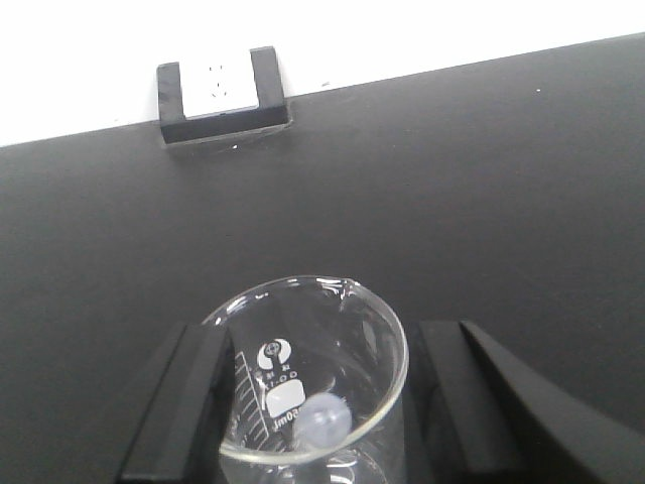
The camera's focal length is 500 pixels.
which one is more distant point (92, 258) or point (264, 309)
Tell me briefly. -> Of point (92, 258) and point (264, 309), the camera is farther from point (92, 258).
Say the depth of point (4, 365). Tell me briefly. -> From the lens, point (4, 365) is about 32.0 cm away.
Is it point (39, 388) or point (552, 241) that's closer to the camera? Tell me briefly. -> Comparing point (39, 388) and point (552, 241), the smaller distance from the camera belongs to point (39, 388).
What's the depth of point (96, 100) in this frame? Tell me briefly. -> The camera sees point (96, 100) at a depth of 63.5 cm.
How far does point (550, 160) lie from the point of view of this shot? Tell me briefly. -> The distance from the camera to point (550, 160) is 44.0 cm.
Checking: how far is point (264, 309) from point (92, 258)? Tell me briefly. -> Between point (264, 309) and point (92, 258), the distance is 26.8 cm.
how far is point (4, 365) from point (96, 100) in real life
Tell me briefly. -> The distance from point (96, 100) to point (4, 365) is 40.9 cm.
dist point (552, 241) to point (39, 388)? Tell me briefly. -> Straight-line distance, point (552, 241) to point (39, 388): 34.4 cm.
